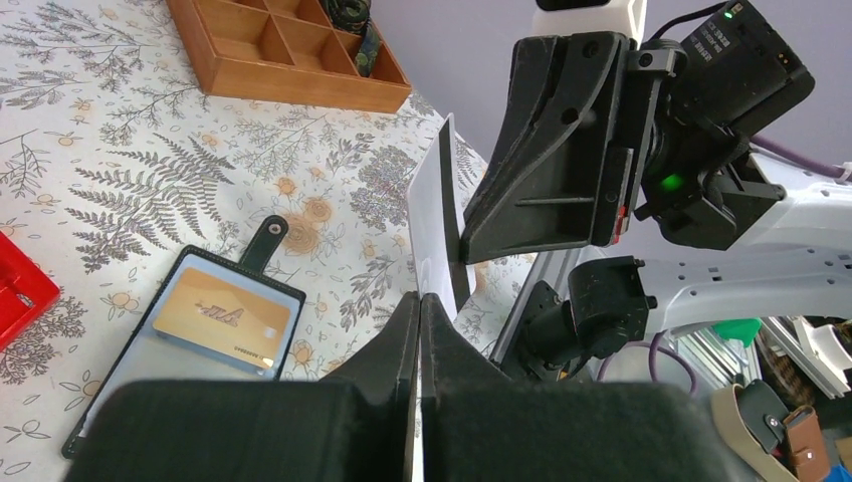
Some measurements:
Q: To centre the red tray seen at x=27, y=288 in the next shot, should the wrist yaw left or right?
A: Left
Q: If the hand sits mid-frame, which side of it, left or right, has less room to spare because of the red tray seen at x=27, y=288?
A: Left
